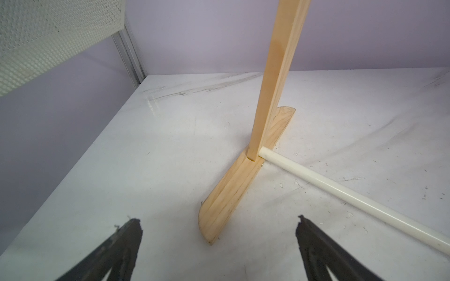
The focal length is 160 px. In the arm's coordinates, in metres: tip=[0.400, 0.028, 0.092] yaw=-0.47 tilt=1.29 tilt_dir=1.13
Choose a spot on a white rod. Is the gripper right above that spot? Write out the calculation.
White rod: at (408, 223)
Where the gripper would land: (227, 259)
Offset right in the picture ≈ 0.176 m
Offset up in the picture ≈ 0.024 m
Picture right, in the arm's axes = (cos(yaw), sin(yaw)) = (cos(-0.47), sin(-0.47)) = (0.892, -0.453)
Picture up, in the arm's axes = (-sin(yaw), cos(yaw)) = (0.453, 0.892)
Move = offset right × picture right + offset up × picture up = 0.176 × (0.892, -0.453) + 0.024 × (0.453, 0.892) = (0.168, -0.058) m
Target = tip + move = (0.400, 0.028) + (0.168, -0.058) = (0.568, -0.030) m
Length of the move = √(0.168² + (-0.058)²) = 0.178 m
Lined up (within 0.02 m)? 0.178 ≥ 0.02, so no
